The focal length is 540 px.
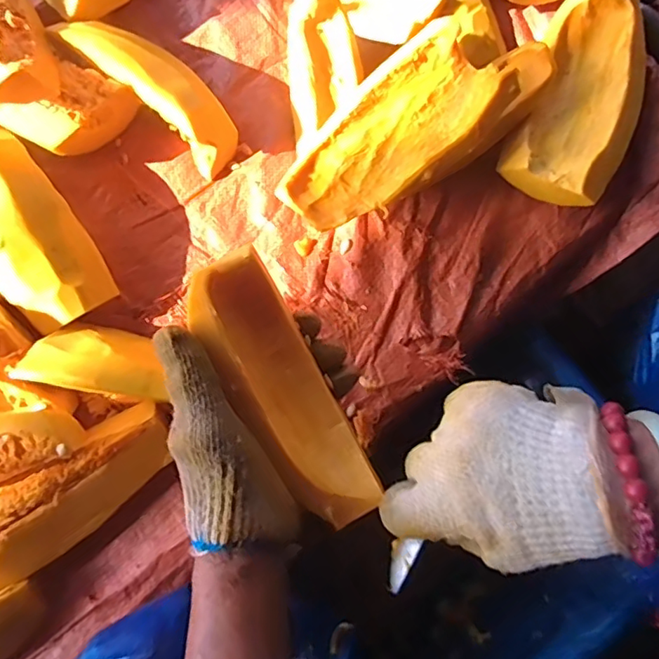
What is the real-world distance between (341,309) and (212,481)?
0.599 feet

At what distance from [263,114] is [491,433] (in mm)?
328

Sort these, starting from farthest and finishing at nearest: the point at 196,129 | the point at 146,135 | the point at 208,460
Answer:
the point at 146,135 → the point at 196,129 → the point at 208,460

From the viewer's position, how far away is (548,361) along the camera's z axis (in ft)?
1.59

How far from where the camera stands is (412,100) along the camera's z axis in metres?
0.42

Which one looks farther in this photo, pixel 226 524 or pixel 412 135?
pixel 412 135

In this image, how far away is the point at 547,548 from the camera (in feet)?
0.94

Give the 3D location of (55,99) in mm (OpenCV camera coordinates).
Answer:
(-207, -175, 403)

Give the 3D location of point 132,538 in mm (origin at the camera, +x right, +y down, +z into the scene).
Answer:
(-143, 151, 422)

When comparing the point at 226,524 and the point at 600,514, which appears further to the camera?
the point at 226,524

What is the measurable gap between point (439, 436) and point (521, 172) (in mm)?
230

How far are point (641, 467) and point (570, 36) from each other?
0.38m

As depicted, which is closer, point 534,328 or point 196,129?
point 196,129

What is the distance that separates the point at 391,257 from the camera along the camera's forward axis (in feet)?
1.47

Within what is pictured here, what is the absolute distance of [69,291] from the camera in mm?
401

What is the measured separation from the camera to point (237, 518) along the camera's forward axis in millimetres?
313

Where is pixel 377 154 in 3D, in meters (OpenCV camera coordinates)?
(0.038, -0.138, 0.413)

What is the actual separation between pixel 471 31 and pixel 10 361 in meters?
0.45

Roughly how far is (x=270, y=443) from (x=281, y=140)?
26.0cm

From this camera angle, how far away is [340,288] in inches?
17.58

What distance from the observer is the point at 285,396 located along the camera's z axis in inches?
14.06

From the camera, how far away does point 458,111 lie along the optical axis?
40.9 cm

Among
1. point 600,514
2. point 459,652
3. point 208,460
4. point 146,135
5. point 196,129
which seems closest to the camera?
point 600,514
